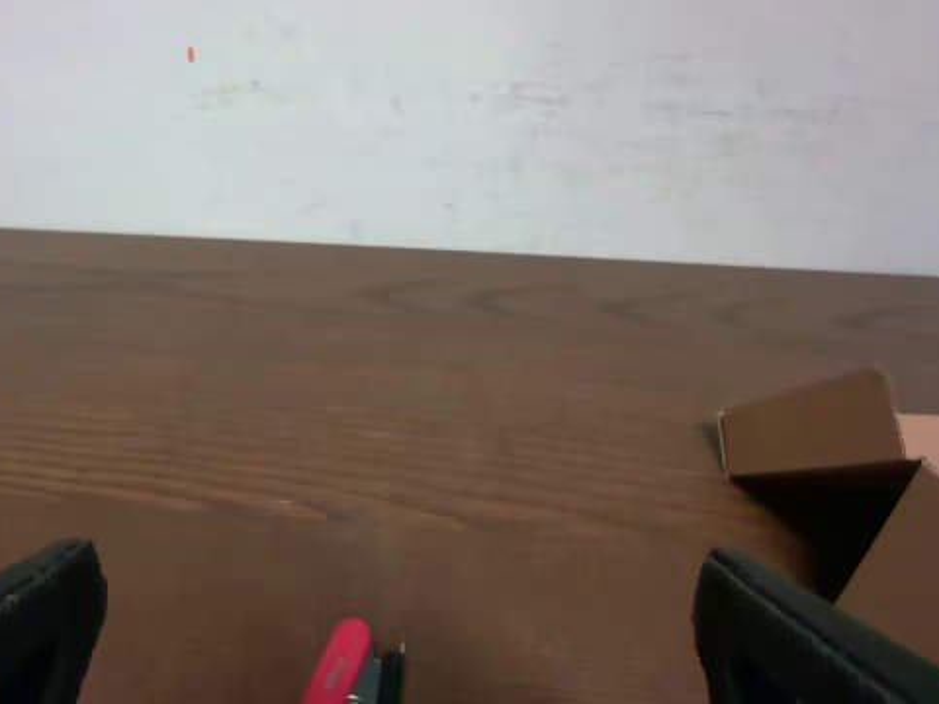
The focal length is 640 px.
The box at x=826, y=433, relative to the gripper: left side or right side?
Right.
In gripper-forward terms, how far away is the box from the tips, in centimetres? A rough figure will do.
Approx. 17 cm.
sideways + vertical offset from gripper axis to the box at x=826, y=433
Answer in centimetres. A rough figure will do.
Right 19 cm, down 8 cm.
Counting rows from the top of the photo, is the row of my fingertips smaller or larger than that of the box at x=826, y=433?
Larger.
